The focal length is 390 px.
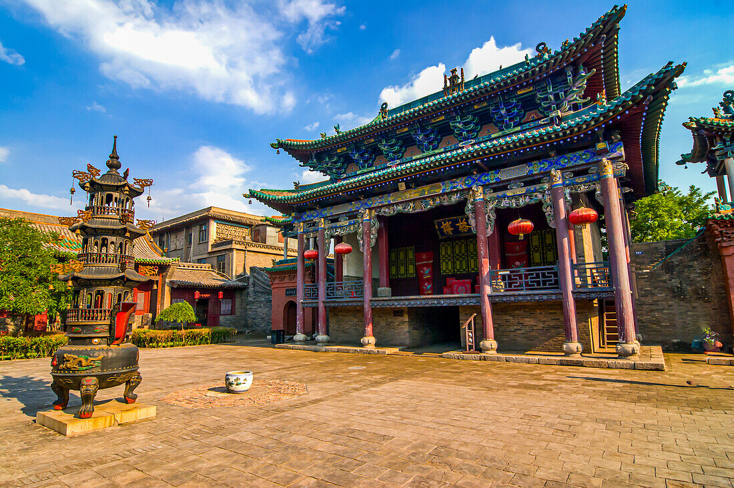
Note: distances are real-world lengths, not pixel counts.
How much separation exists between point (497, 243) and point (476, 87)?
5583 mm

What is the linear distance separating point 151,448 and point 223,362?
8.38m

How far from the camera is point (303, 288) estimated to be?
57.1 ft

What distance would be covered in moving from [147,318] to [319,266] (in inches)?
553

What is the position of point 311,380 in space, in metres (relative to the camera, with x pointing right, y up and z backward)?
(-1.30, -3.18, -9.12)

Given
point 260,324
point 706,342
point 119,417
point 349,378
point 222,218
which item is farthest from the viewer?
point 222,218

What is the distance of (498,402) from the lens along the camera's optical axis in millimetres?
6566

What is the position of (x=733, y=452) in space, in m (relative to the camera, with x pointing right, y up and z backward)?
(3.82, -2.17, -4.07)

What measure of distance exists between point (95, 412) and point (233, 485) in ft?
11.4

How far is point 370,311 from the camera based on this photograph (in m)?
15.1

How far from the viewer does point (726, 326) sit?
12453mm

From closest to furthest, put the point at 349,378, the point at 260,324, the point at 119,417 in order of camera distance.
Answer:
the point at 119,417, the point at 349,378, the point at 260,324

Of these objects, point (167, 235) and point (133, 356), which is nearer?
point (133, 356)

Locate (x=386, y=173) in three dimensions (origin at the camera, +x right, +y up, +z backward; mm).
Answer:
(705, 2622, -14477)

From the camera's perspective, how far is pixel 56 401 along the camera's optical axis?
604 centimetres

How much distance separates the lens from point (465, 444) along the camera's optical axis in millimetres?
4547

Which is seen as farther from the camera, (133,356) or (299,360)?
(299,360)

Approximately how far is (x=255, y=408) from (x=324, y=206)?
1162 cm

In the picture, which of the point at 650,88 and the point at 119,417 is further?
the point at 650,88

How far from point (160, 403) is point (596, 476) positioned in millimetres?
6686

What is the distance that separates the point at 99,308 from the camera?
6.25 m

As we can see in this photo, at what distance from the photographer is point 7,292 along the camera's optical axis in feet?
46.1

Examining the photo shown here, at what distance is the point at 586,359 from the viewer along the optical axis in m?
9.96
